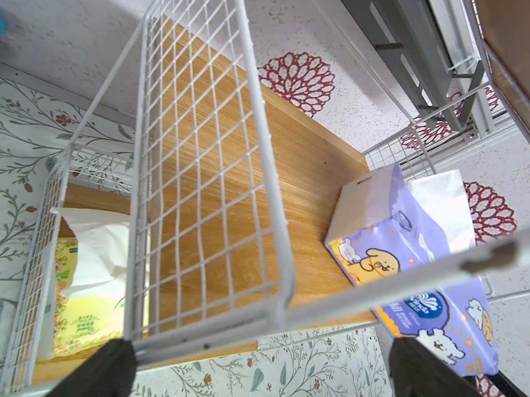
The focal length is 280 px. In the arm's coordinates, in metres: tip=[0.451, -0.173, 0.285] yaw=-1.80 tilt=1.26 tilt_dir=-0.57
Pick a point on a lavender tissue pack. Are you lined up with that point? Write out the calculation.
Lavender tissue pack: pixel (387, 235)
Where the gripper would land if lowered straight down: (42, 394)
Error right in the picture ≈ 0.103 m
Error up in the picture ≈ 0.075 m
Picture right, in the arm's axes = (cos(yaw), sin(yaw)) = (cos(-1.80), sin(-1.80)) = (-0.227, -0.974)
Picture up, in the arm's axes = (-sin(yaw), cos(yaw)) = (0.974, -0.227)
Move = error right × picture right + error up × picture up = 0.103 × (-0.227, -0.974) + 0.075 × (0.974, -0.227) = (0.050, -0.117) m
Target = tip + move = (0.451, -0.173) + (0.050, -0.117) = (0.501, -0.290) m
Distance to move = √(0.050² + (-0.117)²) = 0.127 m
Lined up (within 0.02 m)? 0.127 ≥ 0.02, so no
